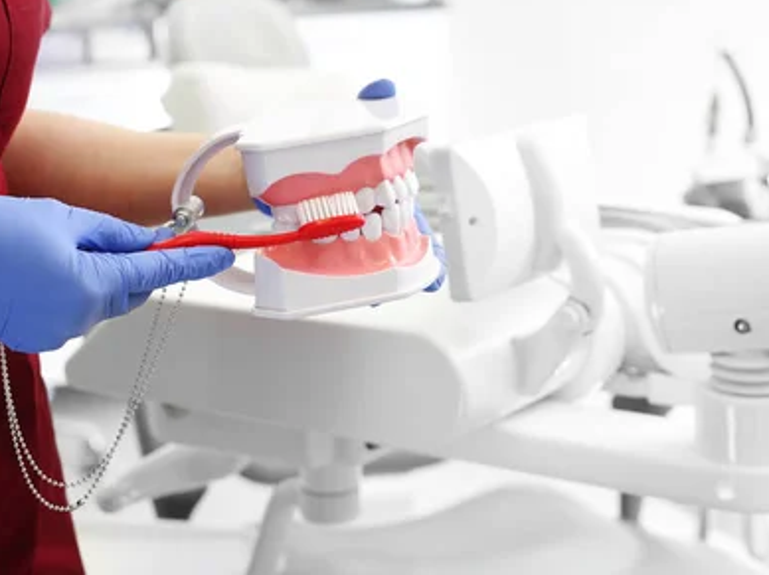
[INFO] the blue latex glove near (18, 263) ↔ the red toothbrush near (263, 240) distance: 13.4 cm.
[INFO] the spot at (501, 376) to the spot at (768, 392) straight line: 14.9 cm.
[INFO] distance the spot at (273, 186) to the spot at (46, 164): 23.5 cm.
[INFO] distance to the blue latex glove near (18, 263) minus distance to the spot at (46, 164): -26.6 cm.
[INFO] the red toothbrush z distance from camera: 110.6 cm.
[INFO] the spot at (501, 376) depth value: 120.8 cm.
